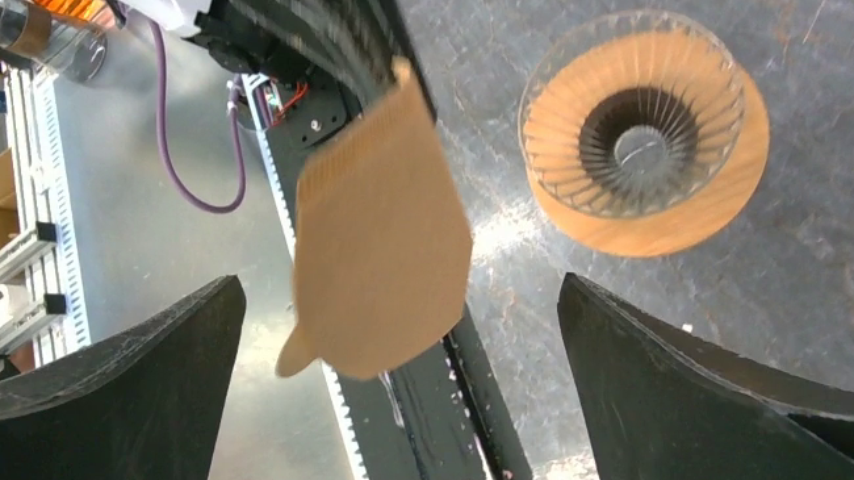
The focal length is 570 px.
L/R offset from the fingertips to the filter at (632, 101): 124 mm to the right
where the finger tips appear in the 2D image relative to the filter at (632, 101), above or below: below
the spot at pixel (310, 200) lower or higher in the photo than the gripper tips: higher
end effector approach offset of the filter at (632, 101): 160 mm
